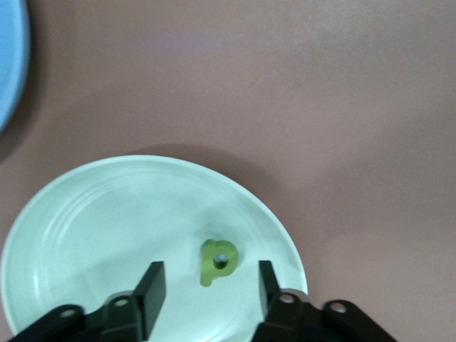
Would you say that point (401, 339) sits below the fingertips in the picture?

yes

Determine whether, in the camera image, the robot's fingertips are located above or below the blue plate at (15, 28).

below

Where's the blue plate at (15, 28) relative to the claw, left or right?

left

